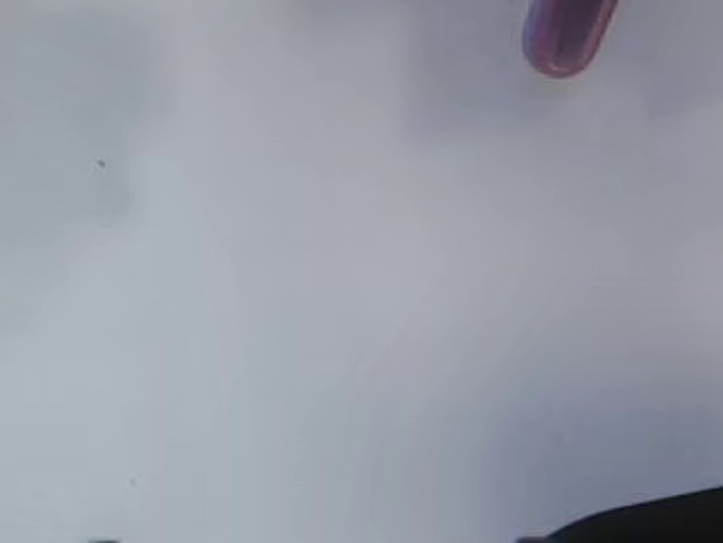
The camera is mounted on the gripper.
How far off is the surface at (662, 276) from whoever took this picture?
About 25.8 centimeters.

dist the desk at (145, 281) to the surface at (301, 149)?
About 4.4 centimeters.

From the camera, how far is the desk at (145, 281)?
About 22.9 centimeters.

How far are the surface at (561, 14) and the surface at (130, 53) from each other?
About 9.1 centimeters.

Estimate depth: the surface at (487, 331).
About 25.0 centimeters.

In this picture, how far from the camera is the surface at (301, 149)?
About 23.1 centimeters.

